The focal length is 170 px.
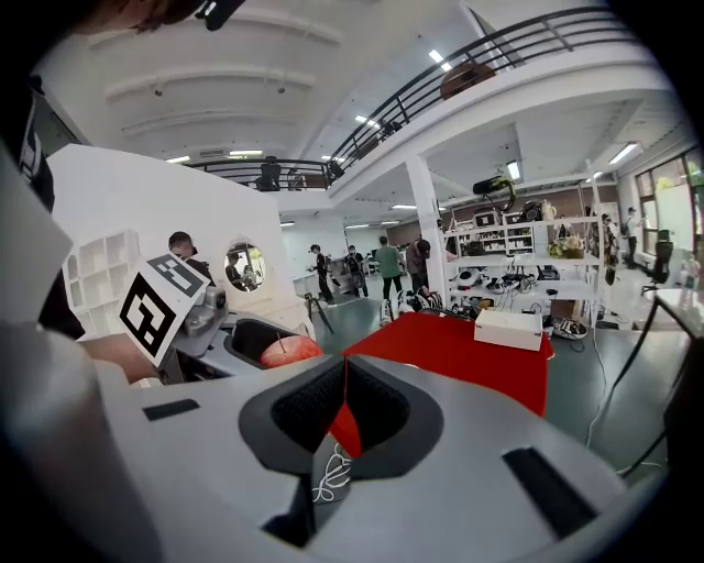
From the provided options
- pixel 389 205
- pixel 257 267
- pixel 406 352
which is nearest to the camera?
pixel 406 352

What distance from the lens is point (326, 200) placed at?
3979 millimetres

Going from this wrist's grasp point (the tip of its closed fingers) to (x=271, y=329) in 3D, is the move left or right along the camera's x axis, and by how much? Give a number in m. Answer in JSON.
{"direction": "left", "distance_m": 0.101}

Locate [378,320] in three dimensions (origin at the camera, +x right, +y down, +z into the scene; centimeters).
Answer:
(48.9, 73.6, 270.9)

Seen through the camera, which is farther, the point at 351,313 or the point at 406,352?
the point at 351,313

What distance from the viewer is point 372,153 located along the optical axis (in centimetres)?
245.5

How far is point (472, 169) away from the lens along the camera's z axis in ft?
9.63

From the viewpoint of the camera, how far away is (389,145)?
7.027 ft

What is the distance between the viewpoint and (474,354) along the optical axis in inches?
18.35

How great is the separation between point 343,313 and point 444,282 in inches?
76.90

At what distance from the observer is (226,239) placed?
1.57m

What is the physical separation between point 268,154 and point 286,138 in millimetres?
1113

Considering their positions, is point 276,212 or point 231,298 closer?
point 231,298

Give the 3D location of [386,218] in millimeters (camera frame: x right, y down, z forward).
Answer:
(1274, -2020, 5490)

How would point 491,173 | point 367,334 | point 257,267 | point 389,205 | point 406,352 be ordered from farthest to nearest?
1. point 389,205
2. point 491,173
3. point 367,334
4. point 257,267
5. point 406,352

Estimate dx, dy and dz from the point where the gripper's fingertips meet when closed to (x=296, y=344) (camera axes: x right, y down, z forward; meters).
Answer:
(-0.057, 0.029, 0.079)

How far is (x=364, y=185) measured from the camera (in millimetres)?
2973

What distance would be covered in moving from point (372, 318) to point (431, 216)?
6.197ft

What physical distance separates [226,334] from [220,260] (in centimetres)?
190.0

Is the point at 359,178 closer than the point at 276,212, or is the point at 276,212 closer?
the point at 276,212

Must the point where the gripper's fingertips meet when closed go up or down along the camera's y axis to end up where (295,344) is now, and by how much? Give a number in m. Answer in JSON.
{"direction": "down", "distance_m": 0.029}

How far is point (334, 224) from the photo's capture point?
538.1cm

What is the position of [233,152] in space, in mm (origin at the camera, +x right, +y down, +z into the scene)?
(-4138, -4448, 4379)

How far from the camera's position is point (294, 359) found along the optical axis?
172 mm

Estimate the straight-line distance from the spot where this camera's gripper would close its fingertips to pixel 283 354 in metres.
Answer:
0.10

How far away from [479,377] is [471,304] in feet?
8.77

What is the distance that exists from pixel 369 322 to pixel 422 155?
273.1 centimetres
